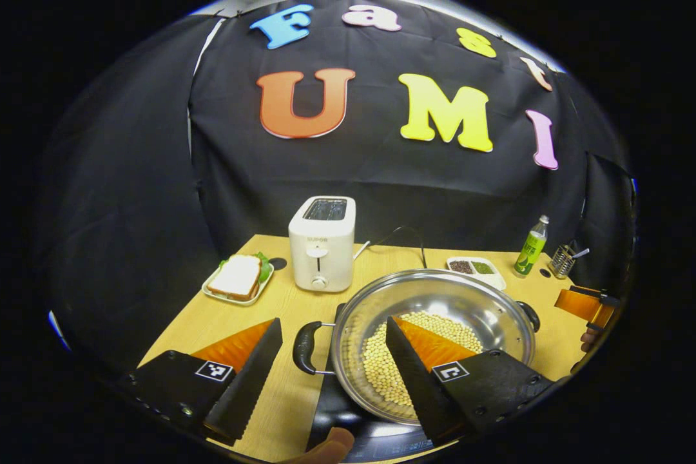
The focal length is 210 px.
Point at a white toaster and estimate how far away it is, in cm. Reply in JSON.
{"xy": [322, 244], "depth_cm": 35.0}
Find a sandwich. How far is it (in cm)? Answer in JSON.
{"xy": [239, 279], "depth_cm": 36.5}
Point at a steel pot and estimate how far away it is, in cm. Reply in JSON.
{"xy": [444, 302], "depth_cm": 29.1}
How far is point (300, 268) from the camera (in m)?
0.380
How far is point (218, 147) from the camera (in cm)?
55.4
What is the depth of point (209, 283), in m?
0.349
